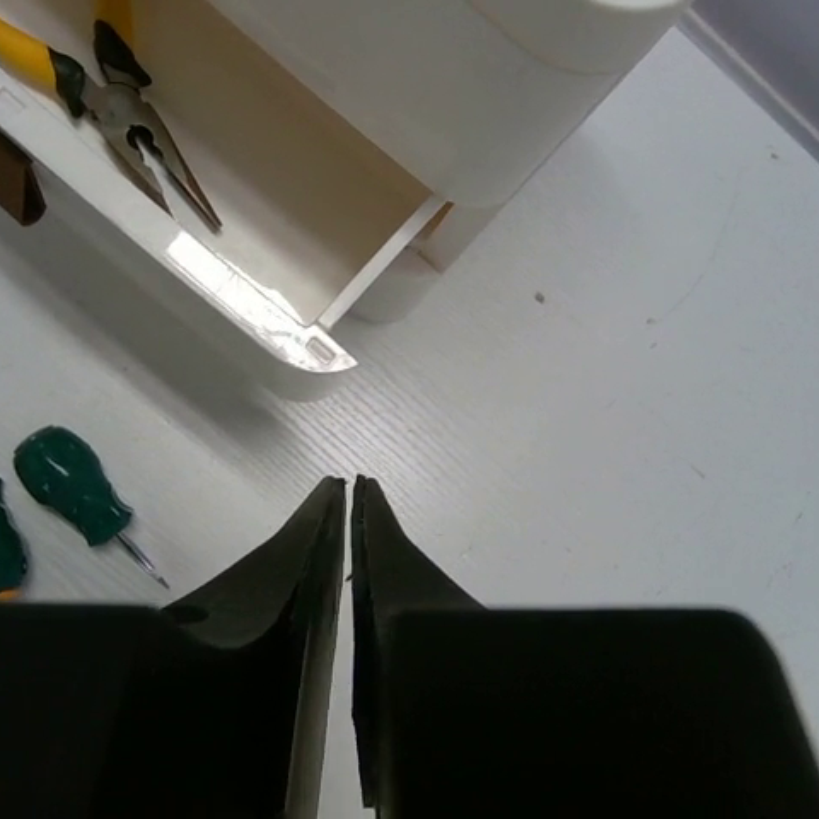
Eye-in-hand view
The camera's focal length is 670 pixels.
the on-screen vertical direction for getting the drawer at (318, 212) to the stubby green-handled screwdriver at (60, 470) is down
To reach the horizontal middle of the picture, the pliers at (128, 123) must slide right.
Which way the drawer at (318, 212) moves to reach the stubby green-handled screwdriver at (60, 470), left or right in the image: left.
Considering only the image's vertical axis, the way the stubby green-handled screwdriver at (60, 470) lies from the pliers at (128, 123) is down.
